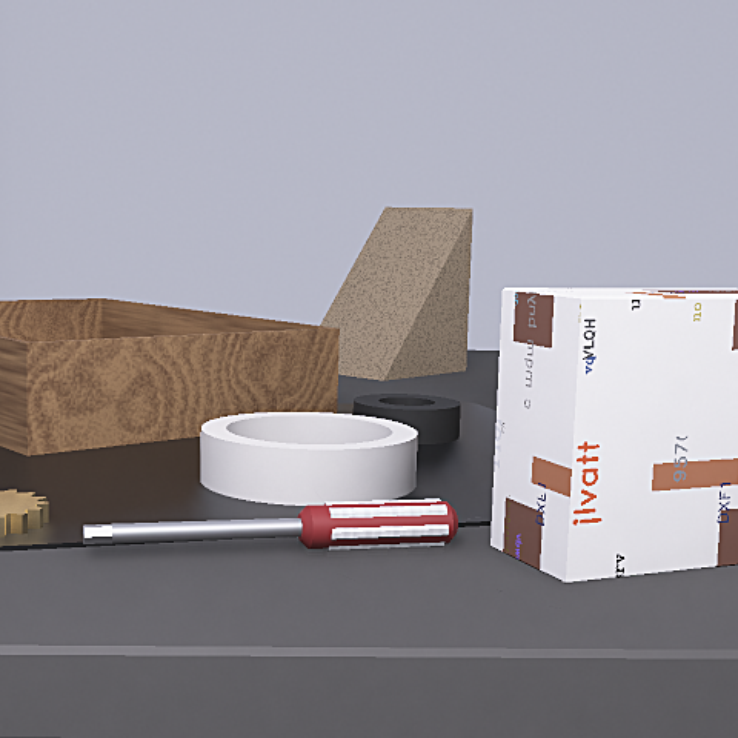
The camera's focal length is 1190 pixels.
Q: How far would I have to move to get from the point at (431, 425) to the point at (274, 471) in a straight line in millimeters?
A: 168
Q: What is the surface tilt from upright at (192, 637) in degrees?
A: 90
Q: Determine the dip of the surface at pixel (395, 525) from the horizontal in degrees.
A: 68
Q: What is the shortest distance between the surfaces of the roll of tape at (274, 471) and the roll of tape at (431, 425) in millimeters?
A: 60
